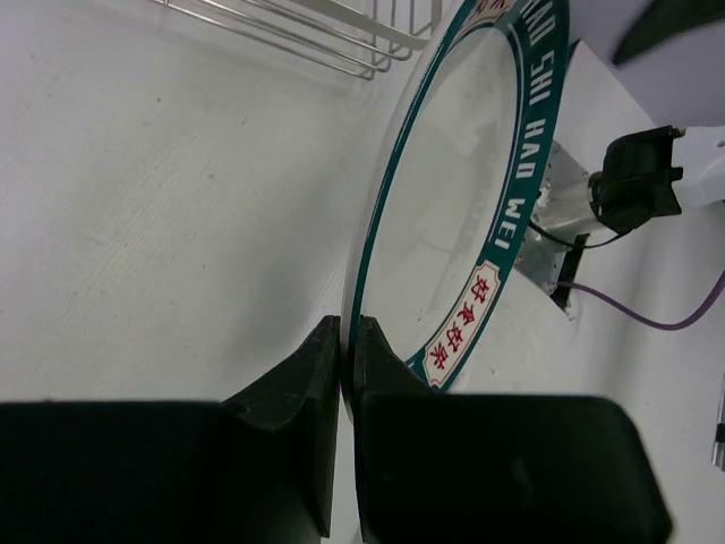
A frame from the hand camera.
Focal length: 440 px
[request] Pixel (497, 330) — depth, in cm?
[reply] Estimated at 49.7 centimeters.
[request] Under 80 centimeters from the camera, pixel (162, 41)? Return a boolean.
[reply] True
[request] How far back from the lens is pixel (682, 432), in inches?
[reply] It's roughly 25.6 inches from the lens.
